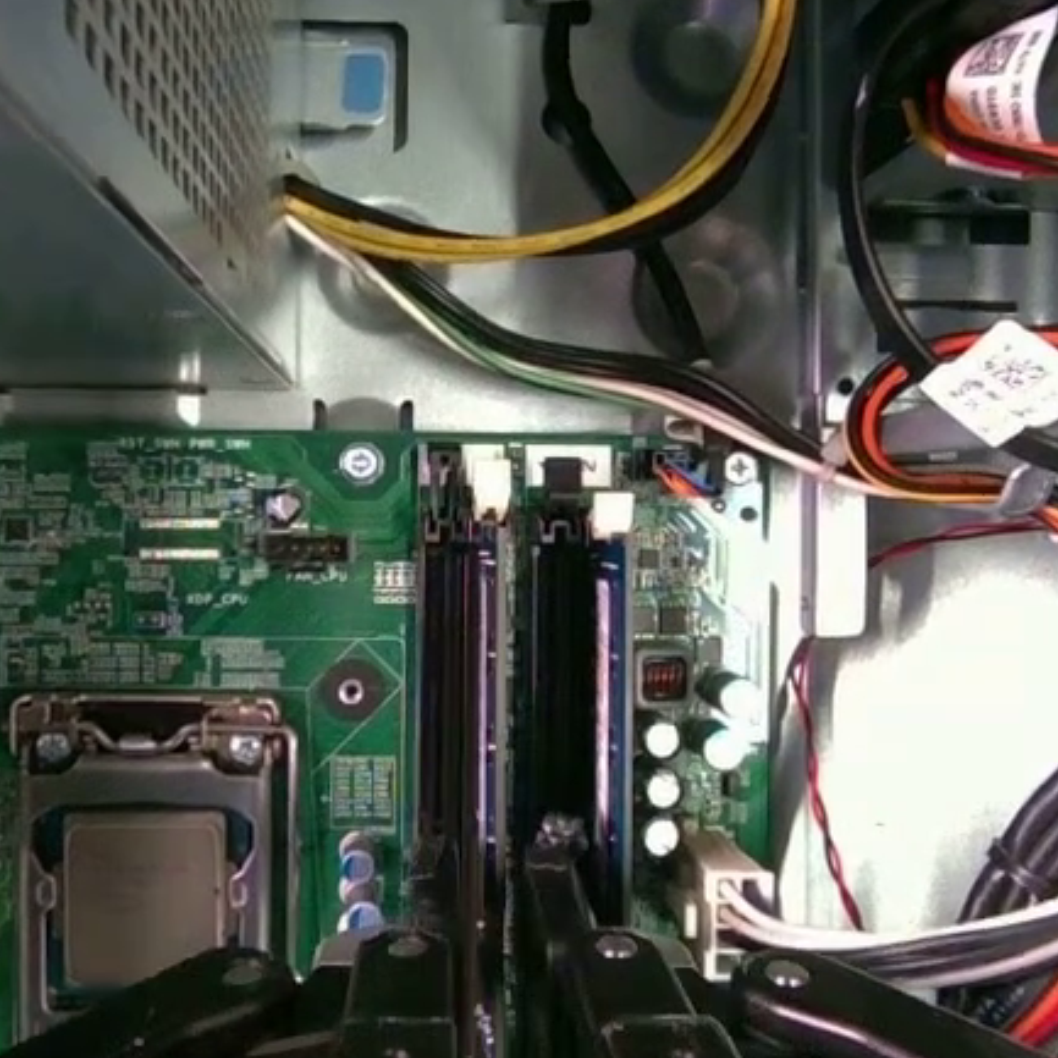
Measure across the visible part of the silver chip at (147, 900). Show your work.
Actual size ≈ 3.0 cm
Opposite edges: (62, 900), (226, 900)
Size in pixels = 226 − 62 = 164 px
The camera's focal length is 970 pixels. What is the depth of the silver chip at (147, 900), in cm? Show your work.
Distance = focal length × actual size / size in pixels = 970 × 3.0 / 164 = 17.7 cm
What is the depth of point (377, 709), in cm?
18.5
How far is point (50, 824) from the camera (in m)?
0.178
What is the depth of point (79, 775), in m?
0.178
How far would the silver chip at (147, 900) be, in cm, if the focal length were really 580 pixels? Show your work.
Distance = focal length × actual size / size in pixels = 580 × 3.0 / 164 = 10.6 cm
